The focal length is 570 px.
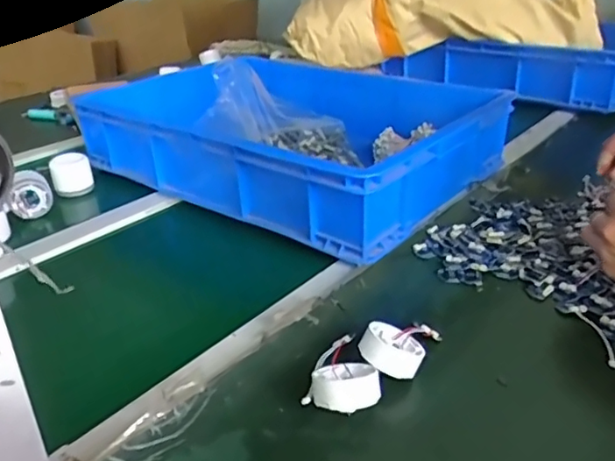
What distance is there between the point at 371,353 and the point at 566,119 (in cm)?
86.0

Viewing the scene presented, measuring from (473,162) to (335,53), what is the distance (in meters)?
0.556

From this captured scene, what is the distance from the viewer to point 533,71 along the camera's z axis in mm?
1149

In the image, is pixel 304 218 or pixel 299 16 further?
pixel 299 16

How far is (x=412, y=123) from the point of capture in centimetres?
97.3

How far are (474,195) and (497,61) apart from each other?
0.544 meters

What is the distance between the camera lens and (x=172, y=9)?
2313 millimetres

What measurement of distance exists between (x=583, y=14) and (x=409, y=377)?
3.367ft

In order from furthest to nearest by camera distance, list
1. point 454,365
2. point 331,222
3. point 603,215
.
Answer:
point 331,222 → point 603,215 → point 454,365

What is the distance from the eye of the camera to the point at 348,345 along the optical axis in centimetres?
50.8

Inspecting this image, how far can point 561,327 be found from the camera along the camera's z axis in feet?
1.867

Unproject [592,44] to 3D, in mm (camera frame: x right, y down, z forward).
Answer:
(593, -387, 1177)

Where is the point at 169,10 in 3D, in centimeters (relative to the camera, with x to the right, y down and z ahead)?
(-56.6, -90.4, 232.0)

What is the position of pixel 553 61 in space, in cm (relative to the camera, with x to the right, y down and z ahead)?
(47.8, -32.8, 110.1)

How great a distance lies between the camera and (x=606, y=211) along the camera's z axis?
57.7 centimetres

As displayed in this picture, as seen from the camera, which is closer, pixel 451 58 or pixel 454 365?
pixel 454 365

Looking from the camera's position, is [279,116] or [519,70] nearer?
[279,116]

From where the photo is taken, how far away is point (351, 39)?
1241mm

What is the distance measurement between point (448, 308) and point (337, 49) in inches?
32.37

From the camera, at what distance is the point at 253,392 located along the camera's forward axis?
1.598 feet

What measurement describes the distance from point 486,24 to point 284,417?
105.7 cm

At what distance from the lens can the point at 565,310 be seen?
22.96 inches

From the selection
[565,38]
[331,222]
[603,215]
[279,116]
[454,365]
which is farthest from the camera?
[565,38]
